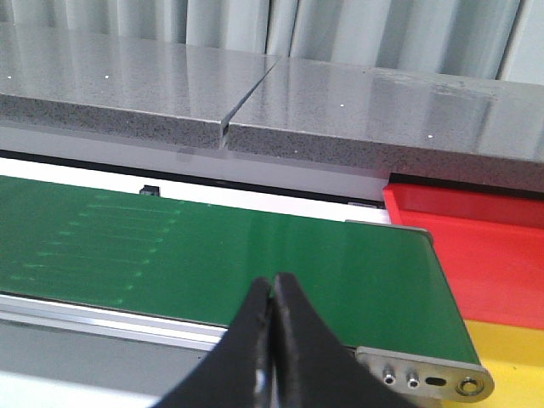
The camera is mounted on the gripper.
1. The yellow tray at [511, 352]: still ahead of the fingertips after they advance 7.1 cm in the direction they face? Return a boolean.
True
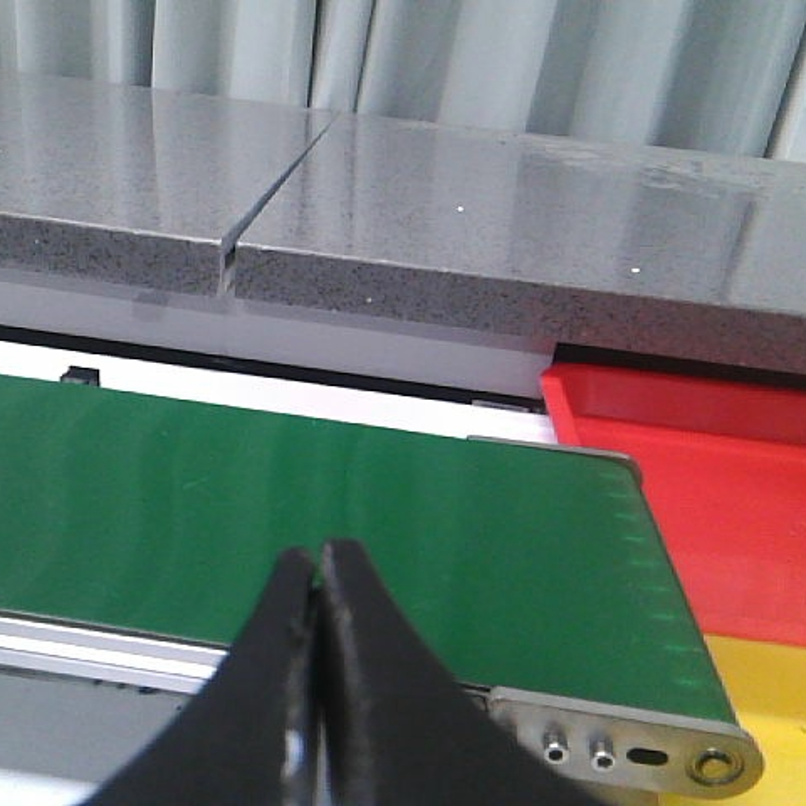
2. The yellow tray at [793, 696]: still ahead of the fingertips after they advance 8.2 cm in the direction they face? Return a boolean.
True
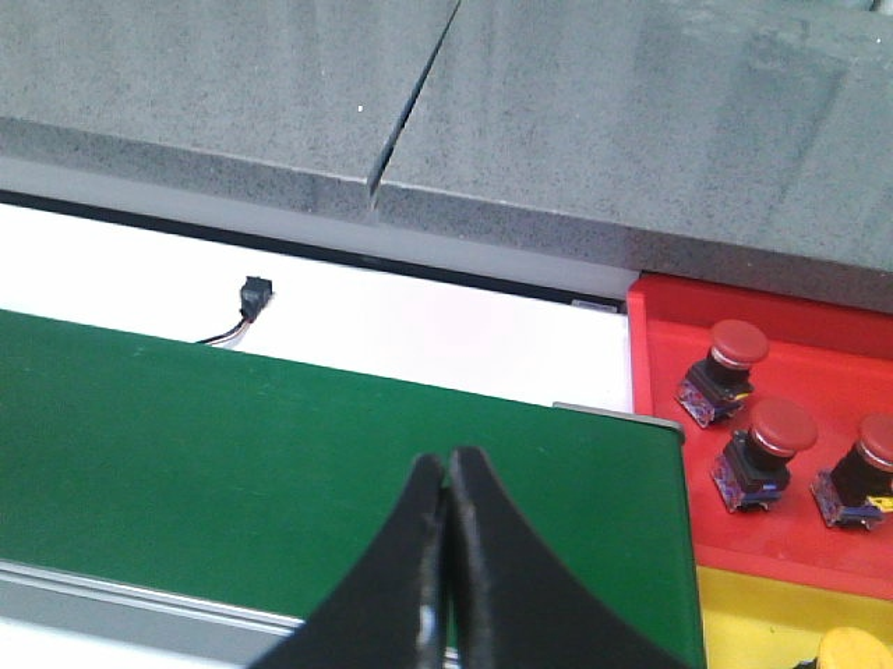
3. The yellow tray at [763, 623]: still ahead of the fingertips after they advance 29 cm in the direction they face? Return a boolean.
False
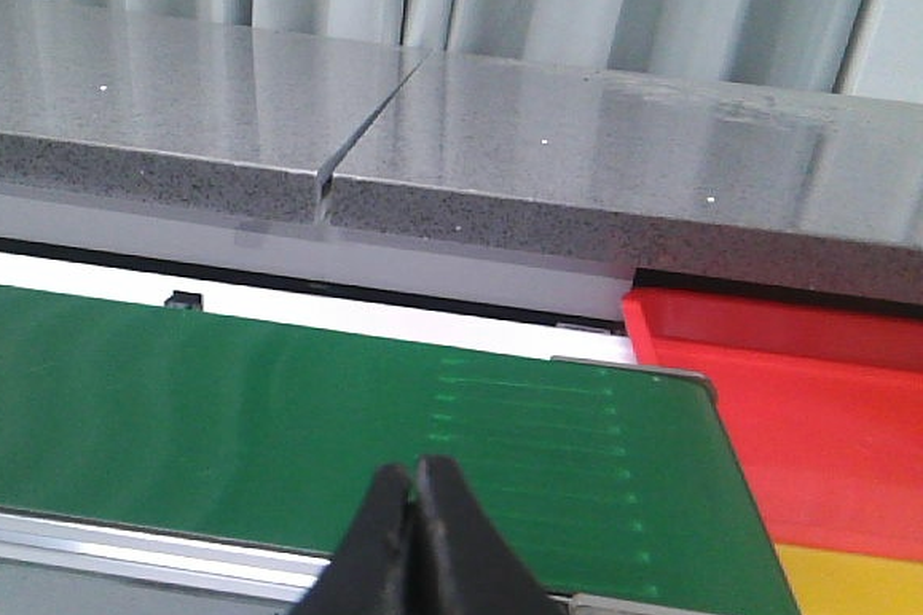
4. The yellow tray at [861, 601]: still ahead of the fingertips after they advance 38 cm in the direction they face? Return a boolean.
False
